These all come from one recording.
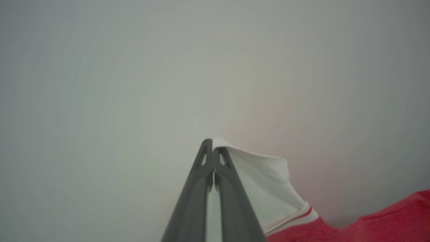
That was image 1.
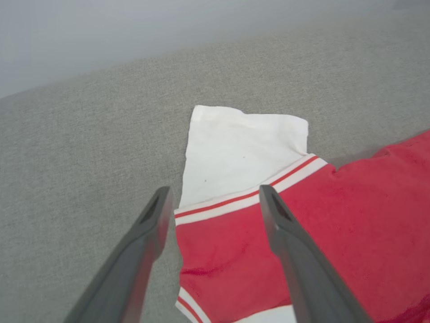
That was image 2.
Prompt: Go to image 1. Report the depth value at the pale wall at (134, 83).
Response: Approximately 0.232 meters.

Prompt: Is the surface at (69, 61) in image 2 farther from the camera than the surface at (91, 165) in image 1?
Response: Yep.

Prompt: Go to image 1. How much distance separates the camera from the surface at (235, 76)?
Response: Approximately 0.237 meters.

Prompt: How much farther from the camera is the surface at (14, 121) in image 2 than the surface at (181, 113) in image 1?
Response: 0.046 meters.

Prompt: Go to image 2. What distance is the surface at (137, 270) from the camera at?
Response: Approximately 0.065 meters.

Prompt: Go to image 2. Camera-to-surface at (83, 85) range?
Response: Approximately 0.298 meters.

